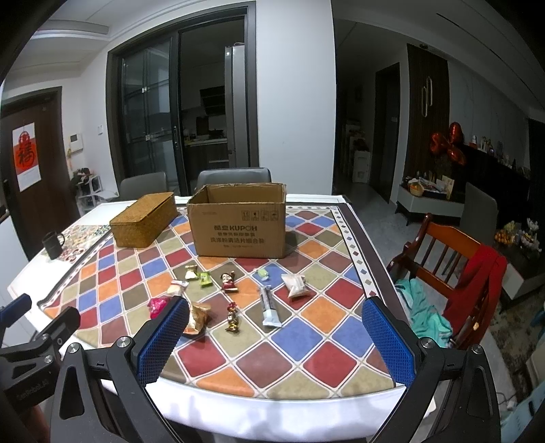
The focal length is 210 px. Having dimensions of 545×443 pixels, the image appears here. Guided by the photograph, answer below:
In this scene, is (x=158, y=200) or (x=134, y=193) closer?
(x=158, y=200)

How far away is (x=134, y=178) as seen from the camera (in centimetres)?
103.8

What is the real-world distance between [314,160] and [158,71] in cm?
166.3

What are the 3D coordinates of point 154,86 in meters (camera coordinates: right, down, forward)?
(-1.118, -1.369, 1.329)

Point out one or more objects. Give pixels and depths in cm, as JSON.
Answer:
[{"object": "white pouch", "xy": [295, 285], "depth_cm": 40.1}, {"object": "white tube", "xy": [269, 307], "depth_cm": 37.1}]

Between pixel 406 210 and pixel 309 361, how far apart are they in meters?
2.510

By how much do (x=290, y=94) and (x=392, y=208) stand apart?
2105 mm

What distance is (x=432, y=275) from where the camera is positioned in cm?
55.8

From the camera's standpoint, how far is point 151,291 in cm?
41.3

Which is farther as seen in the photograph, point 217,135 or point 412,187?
point 217,135

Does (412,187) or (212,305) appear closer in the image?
(212,305)

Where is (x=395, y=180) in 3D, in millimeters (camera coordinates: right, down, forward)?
(1635, -738, 2463)

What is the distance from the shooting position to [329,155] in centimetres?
152.3

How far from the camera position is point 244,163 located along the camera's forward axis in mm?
1742

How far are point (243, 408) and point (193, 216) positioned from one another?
40.8cm

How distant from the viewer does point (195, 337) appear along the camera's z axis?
0.324 metres

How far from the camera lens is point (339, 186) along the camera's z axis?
332.3 centimetres

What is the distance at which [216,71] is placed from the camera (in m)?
2.747
